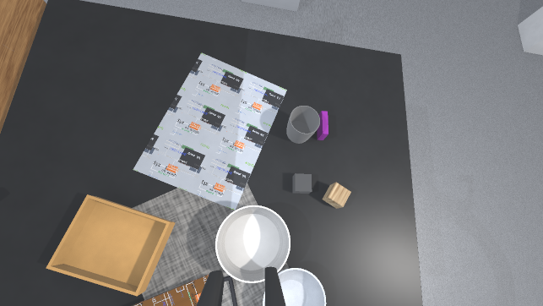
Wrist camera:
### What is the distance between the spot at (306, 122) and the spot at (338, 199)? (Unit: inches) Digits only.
7.1

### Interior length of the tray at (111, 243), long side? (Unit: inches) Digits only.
5.3

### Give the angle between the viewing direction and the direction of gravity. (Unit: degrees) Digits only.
20

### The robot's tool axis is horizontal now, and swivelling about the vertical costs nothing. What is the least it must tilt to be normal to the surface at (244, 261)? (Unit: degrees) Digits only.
90

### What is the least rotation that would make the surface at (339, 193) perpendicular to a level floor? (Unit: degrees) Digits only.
90

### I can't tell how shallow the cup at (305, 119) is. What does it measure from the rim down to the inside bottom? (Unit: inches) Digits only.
2.3

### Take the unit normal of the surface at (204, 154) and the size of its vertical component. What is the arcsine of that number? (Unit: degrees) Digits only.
90

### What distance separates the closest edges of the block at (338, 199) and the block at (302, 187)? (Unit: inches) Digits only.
1.2

